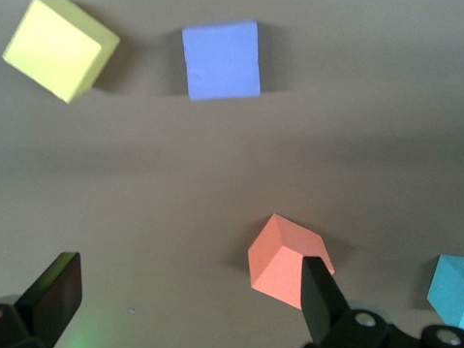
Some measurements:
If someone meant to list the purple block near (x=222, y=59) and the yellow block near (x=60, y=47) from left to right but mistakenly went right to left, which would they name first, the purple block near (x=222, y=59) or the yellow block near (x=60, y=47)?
the purple block
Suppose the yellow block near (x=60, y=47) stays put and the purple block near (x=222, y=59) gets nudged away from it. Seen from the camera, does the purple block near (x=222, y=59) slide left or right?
right
